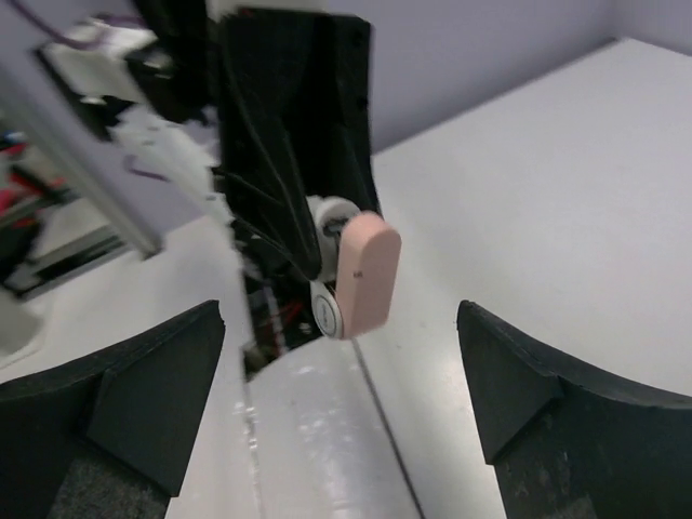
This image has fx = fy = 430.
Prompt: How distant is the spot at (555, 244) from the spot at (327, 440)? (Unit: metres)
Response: approx. 0.360 m

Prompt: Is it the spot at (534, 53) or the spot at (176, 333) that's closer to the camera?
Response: the spot at (176, 333)

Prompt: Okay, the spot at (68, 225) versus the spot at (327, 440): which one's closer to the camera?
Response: the spot at (327, 440)

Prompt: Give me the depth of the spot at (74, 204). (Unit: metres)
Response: approx. 1.102 m

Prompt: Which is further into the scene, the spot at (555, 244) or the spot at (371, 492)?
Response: the spot at (555, 244)

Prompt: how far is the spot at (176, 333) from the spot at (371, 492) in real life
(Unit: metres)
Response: approx. 0.364 m

